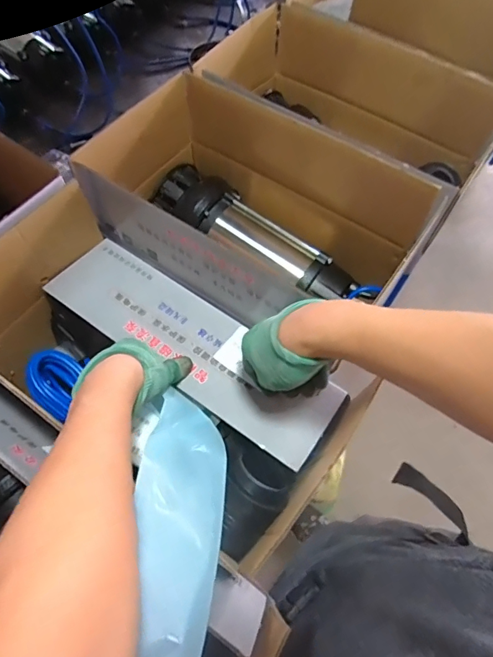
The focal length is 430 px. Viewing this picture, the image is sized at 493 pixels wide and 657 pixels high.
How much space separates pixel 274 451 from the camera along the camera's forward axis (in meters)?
0.48

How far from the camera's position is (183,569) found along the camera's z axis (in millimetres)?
324

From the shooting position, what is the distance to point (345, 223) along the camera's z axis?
0.65m

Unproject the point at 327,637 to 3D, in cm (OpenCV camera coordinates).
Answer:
(5.8, 22.1, 30.9)

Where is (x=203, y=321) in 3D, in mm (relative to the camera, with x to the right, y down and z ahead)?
(-56, -10, 556)

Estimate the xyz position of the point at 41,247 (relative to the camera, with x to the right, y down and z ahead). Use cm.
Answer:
(-24.5, -9.6, 51.8)

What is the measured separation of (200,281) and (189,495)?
0.27 metres

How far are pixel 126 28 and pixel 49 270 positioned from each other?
2.741 ft

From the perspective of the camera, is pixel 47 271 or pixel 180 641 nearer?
pixel 180 641

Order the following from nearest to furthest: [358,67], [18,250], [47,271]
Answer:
[18,250] < [47,271] < [358,67]

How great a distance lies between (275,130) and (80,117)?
551mm

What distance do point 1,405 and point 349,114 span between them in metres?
0.71

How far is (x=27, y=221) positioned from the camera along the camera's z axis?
0.48 metres

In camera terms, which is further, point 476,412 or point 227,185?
point 227,185

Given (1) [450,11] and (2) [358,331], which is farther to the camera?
(1) [450,11]

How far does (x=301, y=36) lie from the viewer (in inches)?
28.32

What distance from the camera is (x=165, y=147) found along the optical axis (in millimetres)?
645

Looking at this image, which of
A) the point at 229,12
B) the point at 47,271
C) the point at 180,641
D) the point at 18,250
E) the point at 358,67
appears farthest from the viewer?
the point at 229,12

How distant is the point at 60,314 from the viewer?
0.58 meters

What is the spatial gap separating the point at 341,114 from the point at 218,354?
52.6 centimetres

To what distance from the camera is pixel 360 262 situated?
0.69 metres

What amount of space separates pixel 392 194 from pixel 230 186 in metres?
0.28

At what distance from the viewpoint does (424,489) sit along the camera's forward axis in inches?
19.60
